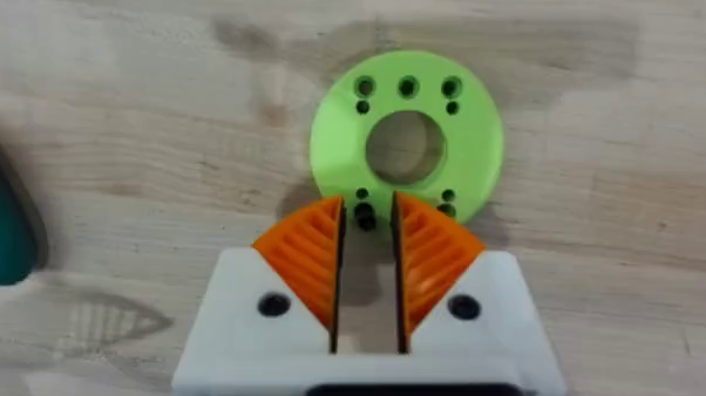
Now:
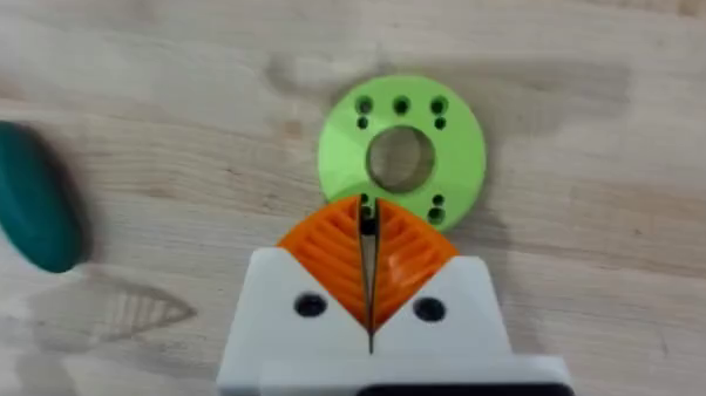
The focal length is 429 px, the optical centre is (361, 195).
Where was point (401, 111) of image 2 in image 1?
[407, 94]
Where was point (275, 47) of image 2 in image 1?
[252, 18]
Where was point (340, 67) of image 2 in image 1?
[330, 41]
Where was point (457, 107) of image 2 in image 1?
[473, 88]
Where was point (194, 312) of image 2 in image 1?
[169, 322]
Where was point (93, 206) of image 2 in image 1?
[46, 207]
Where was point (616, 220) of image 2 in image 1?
[639, 213]
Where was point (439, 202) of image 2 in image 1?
[448, 196]
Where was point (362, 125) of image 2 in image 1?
[362, 110]
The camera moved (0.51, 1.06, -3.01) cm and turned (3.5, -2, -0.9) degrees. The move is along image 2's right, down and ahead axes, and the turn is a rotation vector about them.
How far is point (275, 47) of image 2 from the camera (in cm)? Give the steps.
Same point in image 1: (252, 18)
Lens distortion: small
Corrected for the turn = (252, 18) rotated by (-3.5, 2, 0.9) degrees = (273, 48)
Parallax in x = 273 - 275 = -2 px, too small to triangulate
Depth by eye ≈ 23.6 cm
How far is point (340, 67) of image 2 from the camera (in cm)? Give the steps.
Same point in image 1: (330, 41)
Lens distortion: small
Corrected for the turn = (330, 41) rotated by (-3.5, 2, 0.9) degrees = (348, 70)
Parallax in x = 348 - 340 = 8 px, too small to triangulate
Depth by eye ≈ 23.7 cm
